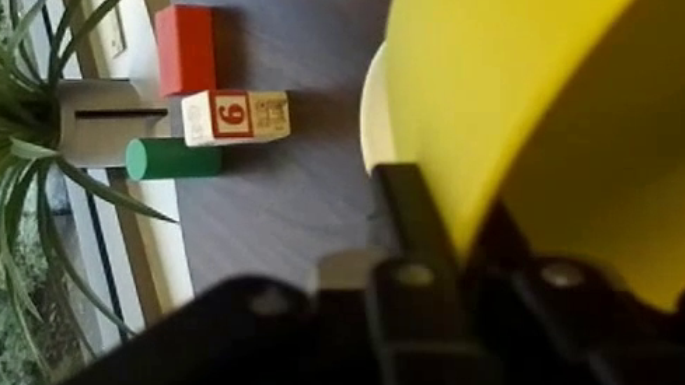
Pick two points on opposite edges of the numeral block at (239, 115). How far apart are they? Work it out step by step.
Actual size ≈ 6.6 cm
Edges: (182, 120), (287, 112)
Size in pixels = sqrt((287 - 182)^2 + (120 - 112)^2) = 105 px
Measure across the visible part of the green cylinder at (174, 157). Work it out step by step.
Actual size ≈ 6.3 cm
Edges: (126, 159), (220, 156)
Size in pixels = sqrt((220 - 126)^2 + (159 - 156)^2) = 94 px
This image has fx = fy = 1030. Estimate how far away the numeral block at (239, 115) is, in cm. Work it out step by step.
Distance from the camera = focal length * actual size / size in pixels = 1030 * 6.6 / 105 = 64.7 cm
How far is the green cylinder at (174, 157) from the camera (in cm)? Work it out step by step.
Distance from the camera = focal length * actual size / size in pixels = 1030 * 6.3 / 94 = 69.0 cm
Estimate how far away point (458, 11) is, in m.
0.151
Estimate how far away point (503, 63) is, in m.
0.133
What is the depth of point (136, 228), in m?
1.132
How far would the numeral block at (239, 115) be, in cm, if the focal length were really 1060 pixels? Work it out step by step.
Distance from the camera = focal length * actual size / size in pixels = 1060 * 6.6 / 105 = 66.6 cm
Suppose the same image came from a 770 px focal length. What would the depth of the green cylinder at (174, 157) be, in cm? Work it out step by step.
Distance from the camera = focal length * actual size / size in pixels = 770 * 6.3 / 94 = 51.6 cm
